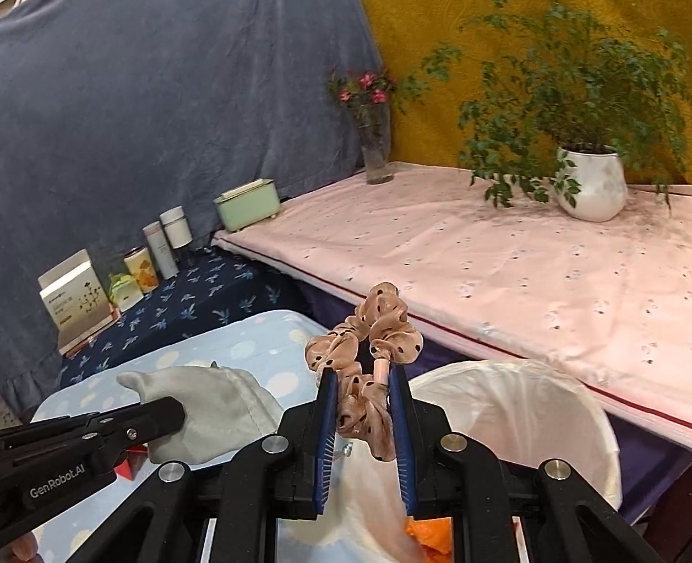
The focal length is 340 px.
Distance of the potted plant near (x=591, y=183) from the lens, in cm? About 48.4 cm.
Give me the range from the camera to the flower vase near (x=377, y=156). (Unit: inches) Roughly 44.4 in from the viewpoint.
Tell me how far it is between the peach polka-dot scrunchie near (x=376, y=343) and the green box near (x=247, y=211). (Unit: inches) Close to 37.0 in.
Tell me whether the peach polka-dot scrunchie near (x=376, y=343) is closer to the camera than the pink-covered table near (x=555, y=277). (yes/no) Yes
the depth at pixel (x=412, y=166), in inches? Roughly 48.1 in.
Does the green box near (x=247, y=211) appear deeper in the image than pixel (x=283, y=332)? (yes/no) Yes
